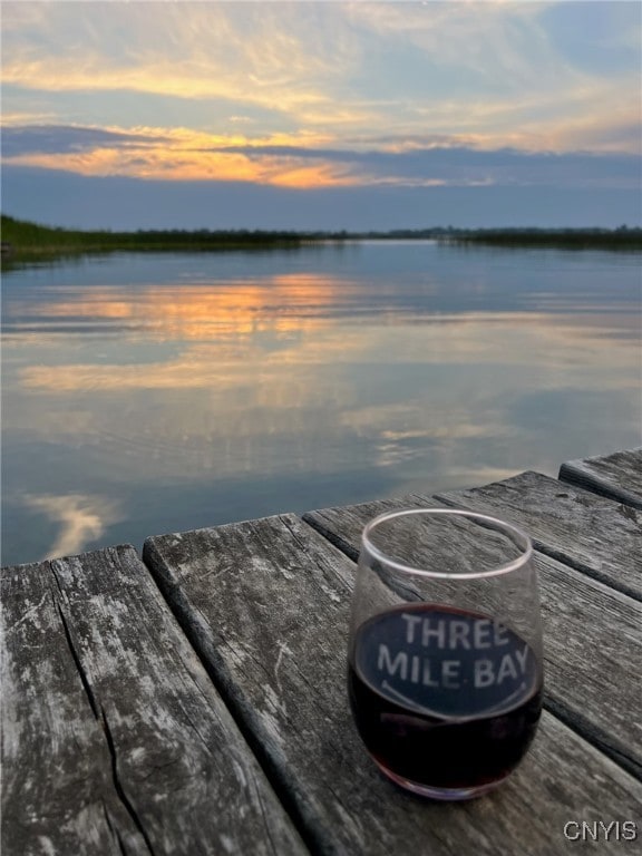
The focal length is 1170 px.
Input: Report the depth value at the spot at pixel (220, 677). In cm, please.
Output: 61.7 cm.
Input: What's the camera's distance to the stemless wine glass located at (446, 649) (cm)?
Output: 49.1 cm.
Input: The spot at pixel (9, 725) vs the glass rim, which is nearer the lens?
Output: The glass rim.
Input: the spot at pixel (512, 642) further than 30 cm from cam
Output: Yes.
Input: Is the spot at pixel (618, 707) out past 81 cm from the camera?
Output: No.
